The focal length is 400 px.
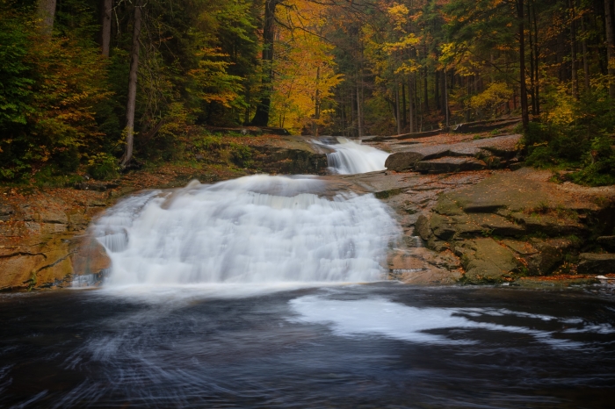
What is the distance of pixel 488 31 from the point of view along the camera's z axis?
15.5m

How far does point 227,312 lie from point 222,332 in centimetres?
109

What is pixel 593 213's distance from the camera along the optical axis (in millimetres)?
9242

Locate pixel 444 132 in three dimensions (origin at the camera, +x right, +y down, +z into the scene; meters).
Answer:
(8.54, -4.48, 25.12)

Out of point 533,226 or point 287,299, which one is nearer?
point 287,299

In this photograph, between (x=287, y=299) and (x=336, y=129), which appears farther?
(x=336, y=129)

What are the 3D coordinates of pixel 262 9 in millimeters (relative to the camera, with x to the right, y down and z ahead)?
(-2570, -11103, 22828)

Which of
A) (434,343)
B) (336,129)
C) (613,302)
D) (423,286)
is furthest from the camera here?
(336,129)

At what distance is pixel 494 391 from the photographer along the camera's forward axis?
3.50 m

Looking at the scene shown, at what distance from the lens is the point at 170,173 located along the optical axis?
50.9 ft

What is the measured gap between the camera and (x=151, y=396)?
348 centimetres

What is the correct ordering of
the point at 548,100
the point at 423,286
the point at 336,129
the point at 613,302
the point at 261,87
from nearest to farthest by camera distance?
the point at 613,302
the point at 423,286
the point at 548,100
the point at 261,87
the point at 336,129

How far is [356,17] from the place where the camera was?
15.8 meters

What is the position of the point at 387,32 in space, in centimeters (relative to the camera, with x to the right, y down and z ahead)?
(672, -1436, 3359)

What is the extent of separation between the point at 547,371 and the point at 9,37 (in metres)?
12.1

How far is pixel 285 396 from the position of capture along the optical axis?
11.6 feet

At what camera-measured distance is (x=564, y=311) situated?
6.27 m

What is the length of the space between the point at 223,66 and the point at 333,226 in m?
11.7

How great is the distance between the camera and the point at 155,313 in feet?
21.9

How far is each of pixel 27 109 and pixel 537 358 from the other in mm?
11283

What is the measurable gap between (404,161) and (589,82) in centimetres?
775

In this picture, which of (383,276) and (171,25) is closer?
(383,276)

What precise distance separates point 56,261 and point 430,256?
27.3 ft
